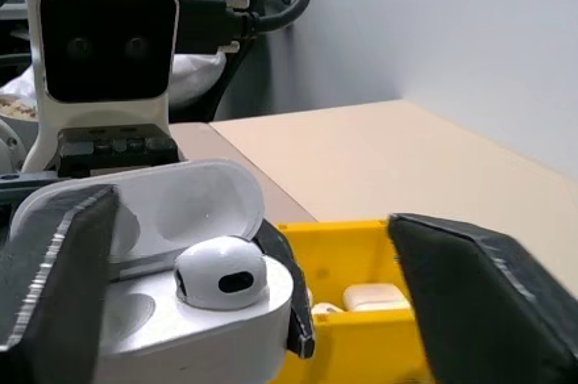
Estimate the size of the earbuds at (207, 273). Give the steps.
Physical size ≈ 1.8 cm
Opposite edges: (175, 273), (266, 273)
Apparent size = 266 - 175 = 91 px
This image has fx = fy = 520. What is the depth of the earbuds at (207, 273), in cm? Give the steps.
Distance = focal length * physical size / apparent size = 520 * 1.8 / 91 = 10.3 cm
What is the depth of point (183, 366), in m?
0.10
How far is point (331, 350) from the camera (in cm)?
32.0
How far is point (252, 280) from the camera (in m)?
0.11
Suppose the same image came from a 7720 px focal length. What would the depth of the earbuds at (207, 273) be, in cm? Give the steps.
Distance = focal length * physical size / apparent size = 7720 * 1.8 / 91 = 152.7 cm
